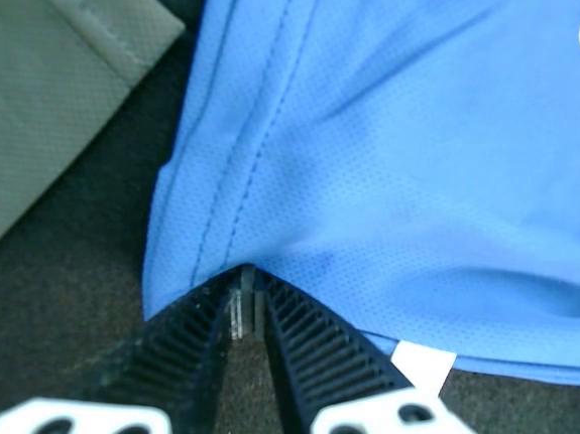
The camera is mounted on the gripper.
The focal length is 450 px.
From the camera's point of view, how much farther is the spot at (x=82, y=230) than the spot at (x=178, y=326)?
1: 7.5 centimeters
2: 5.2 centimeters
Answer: 2
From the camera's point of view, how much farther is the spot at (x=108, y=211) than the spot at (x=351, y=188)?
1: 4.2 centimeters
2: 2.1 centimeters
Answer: 2
